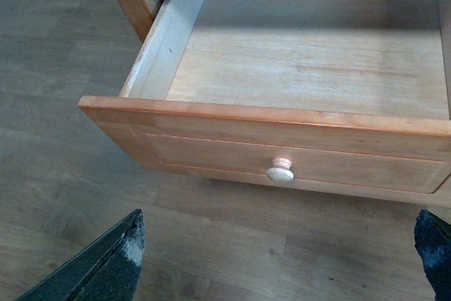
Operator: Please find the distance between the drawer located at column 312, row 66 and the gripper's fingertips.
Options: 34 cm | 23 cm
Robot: 34 cm
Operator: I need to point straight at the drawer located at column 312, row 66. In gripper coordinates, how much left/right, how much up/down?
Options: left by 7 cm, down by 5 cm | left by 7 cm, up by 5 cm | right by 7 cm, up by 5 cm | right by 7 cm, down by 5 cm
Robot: right by 7 cm, down by 5 cm
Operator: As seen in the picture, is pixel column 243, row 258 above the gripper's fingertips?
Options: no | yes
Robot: no
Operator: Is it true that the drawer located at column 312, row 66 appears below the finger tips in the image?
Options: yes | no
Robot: no
